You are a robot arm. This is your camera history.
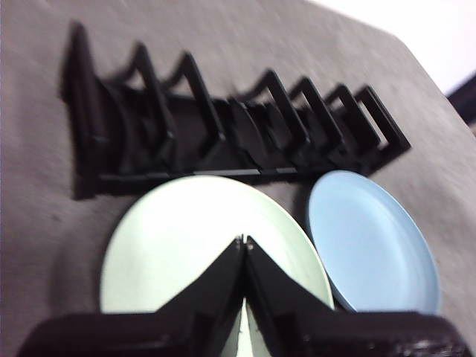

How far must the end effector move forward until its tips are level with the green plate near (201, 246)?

Approximately 15.2 centimeters.

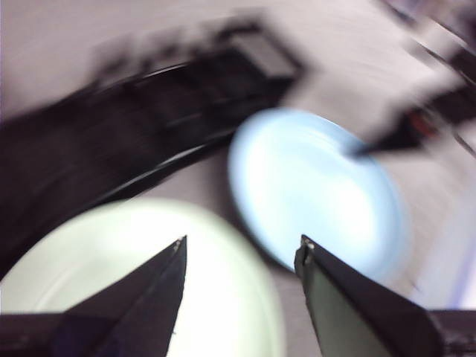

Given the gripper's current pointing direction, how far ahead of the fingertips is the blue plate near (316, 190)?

Still 25.1 centimeters.

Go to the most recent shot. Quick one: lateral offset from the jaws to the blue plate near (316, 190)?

Probably 8.5 centimeters to the right.

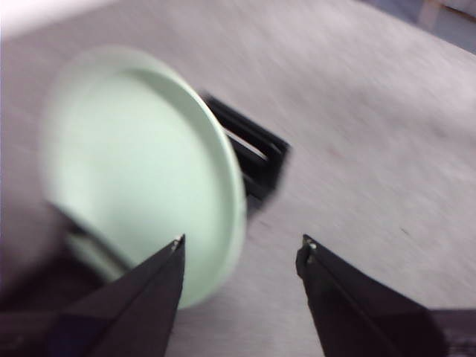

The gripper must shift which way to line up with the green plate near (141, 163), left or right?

left

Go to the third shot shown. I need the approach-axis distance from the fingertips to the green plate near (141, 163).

Looks like 16.8 centimeters.

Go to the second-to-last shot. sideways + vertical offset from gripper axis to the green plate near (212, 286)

Approximately 2.7 centimeters to the left and 11.5 centimeters down.

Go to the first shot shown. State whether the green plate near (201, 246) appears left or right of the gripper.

Left, I think.

